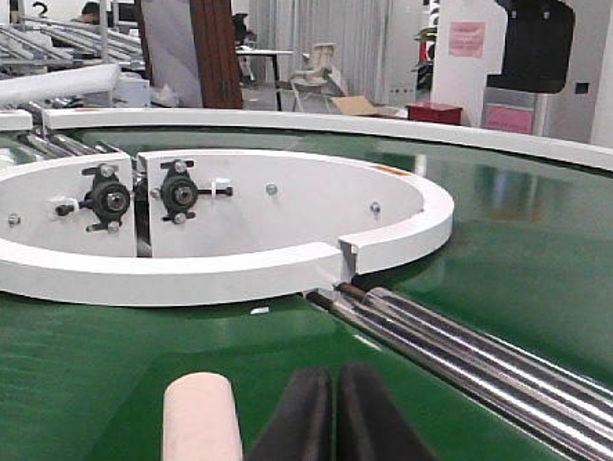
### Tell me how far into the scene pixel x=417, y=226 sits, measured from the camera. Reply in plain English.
The depth of pixel x=417, y=226 is 77.9 centimeters.

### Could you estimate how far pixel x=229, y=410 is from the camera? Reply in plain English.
The camera's distance to pixel x=229, y=410 comes out to 37.7 centimeters.

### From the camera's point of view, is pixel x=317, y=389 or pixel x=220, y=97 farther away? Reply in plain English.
Of pixel x=220, y=97 and pixel x=317, y=389, the camera is farther from pixel x=220, y=97.

